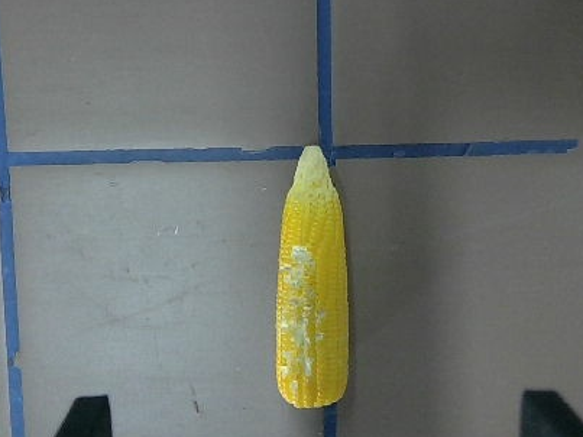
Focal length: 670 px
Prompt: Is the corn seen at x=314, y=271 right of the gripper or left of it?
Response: Right

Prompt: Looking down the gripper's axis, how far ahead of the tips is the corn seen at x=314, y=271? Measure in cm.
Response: Approximately 31.2 cm

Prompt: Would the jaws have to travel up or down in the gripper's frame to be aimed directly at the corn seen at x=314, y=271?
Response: Down

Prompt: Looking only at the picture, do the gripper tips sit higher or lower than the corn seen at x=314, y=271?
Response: Lower

